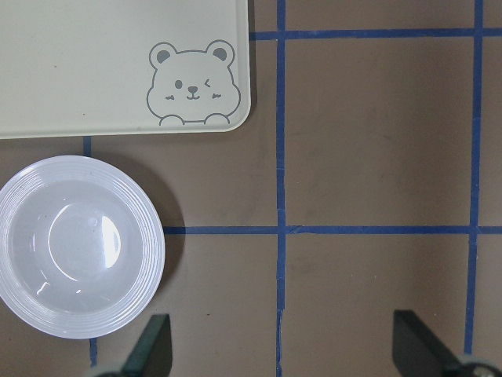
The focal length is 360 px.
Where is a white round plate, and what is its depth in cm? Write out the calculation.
Position in the image: (82, 247)
Endpoints: (82, 156), (82, 338)
Size in pixels = 338 - 156 = 182 px
Real size ≈ 22.3 cm
Distance = focal length × real size / size in pixels = 360 × 22.3 / 182 = 44.1 cm
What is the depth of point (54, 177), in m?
0.432
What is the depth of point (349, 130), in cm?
44.5
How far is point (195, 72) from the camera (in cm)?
44.2
